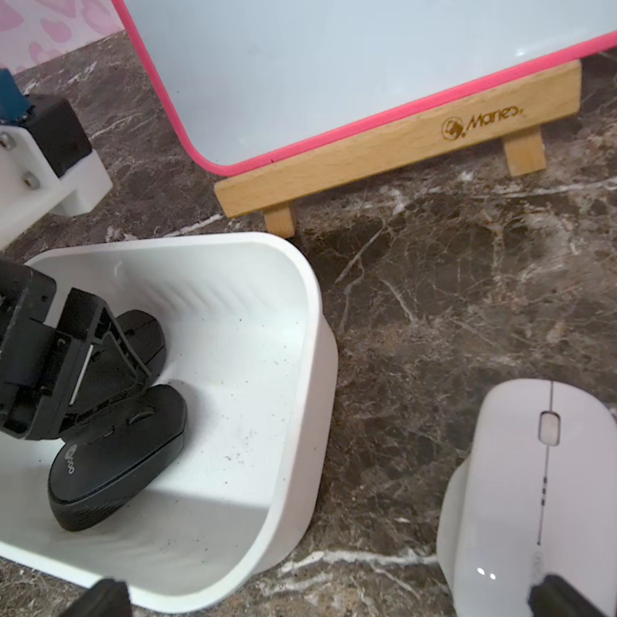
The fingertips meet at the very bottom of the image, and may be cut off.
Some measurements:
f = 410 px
The white mouse @ (541, 495), left or right of the fingertips, and how much? Answer in m. Leave out the unit. Use signs: + is right.

0.084

Robot, is the black mouse @ (118, 463) under 0.3 m from your finger tips? (Y/N)

Y.

how far ahead of the gripper tips is the white mouse @ (541, 495) along its axis
Answer in m. Leave out the unit.

0.062

